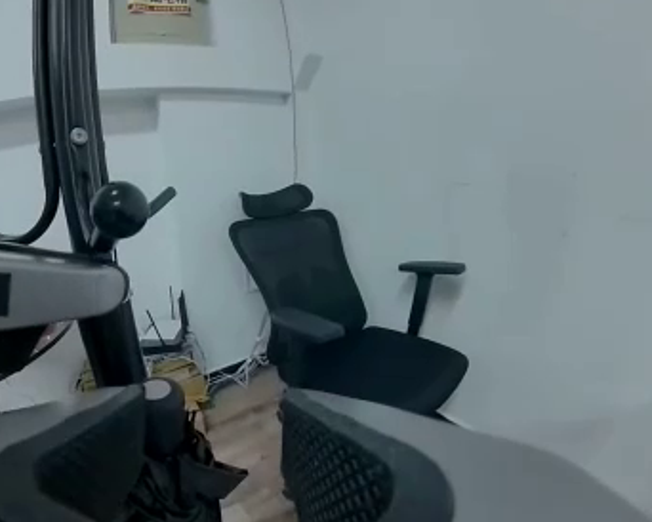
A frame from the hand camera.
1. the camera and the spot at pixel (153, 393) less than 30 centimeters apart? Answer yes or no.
Yes.
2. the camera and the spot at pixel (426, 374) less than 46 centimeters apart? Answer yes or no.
No.
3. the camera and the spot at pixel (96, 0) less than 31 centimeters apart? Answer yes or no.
No.
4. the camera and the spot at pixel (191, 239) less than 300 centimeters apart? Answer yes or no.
Yes.
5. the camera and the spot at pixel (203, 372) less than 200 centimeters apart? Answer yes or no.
Yes.
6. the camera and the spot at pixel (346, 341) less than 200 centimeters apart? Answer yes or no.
Yes.
